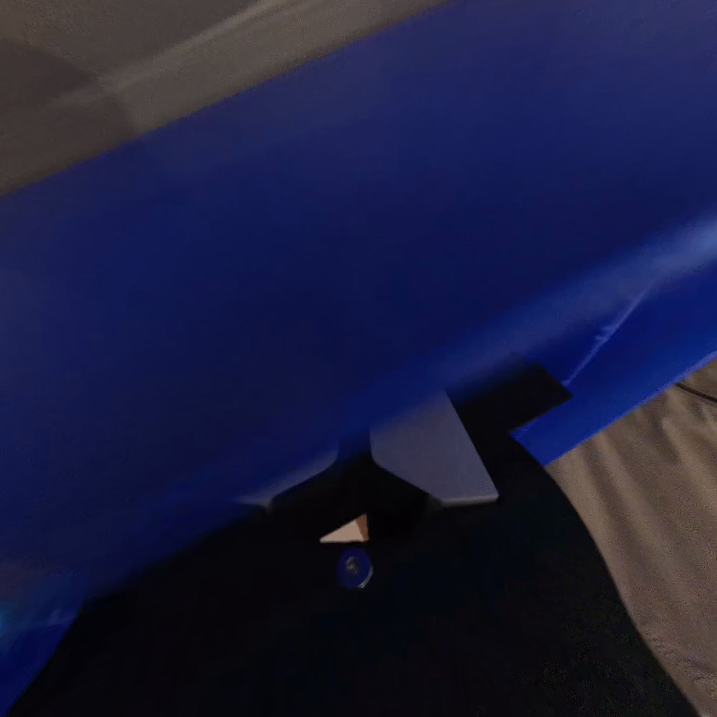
What distance is the point at (281, 91) from the camera at, in millimeters?
77 millimeters
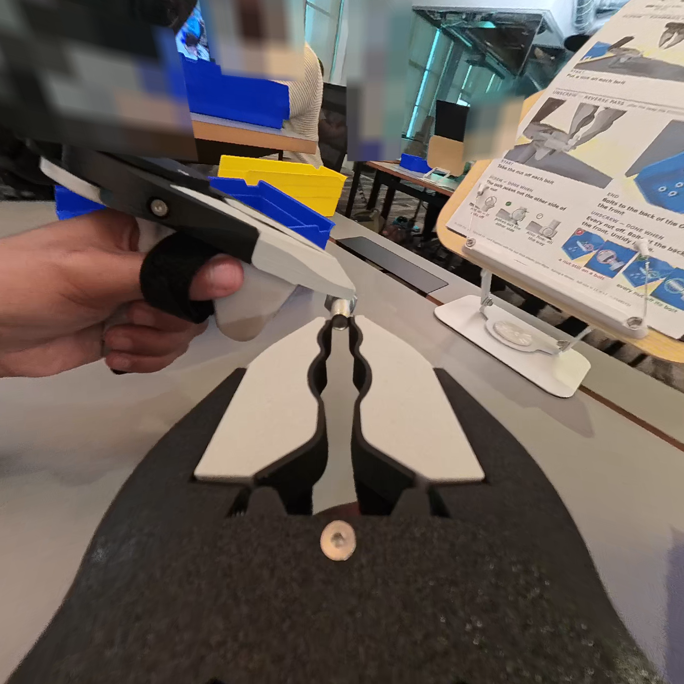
What distance is the point at (672, 6) from the camera at, in millimeters?
338 millimeters
